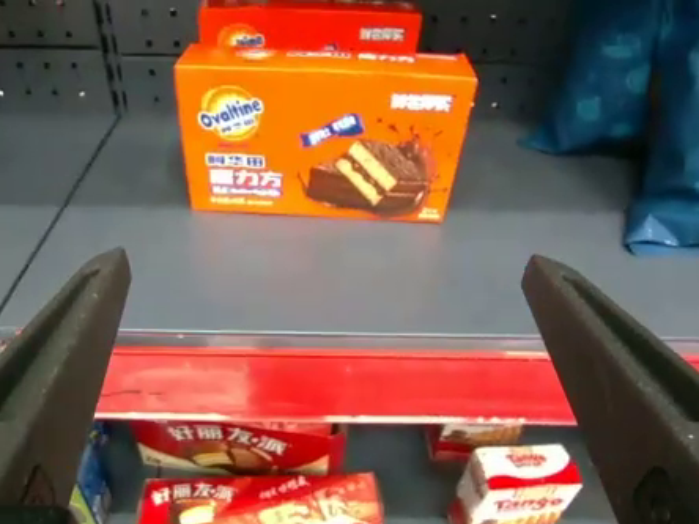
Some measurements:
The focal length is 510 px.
how long is the thing, the orange box near (321, 131)
(in centimeters) 17.5 cm
In the real world, how wide is the orange box near (321, 131), in centimeters? 10.2 cm
Estimate how far from the lens the orange box near (321, 131) is. (in centimeters) 31.7 cm
